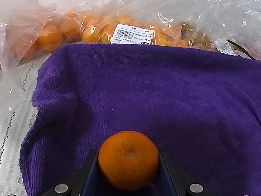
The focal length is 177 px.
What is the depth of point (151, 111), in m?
0.18
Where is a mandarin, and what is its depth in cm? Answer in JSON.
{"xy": [129, 160], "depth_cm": 10.2}
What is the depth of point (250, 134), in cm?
17.1
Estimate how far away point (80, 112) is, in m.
0.16
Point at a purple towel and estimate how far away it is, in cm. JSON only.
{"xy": [160, 89], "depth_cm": 20.1}
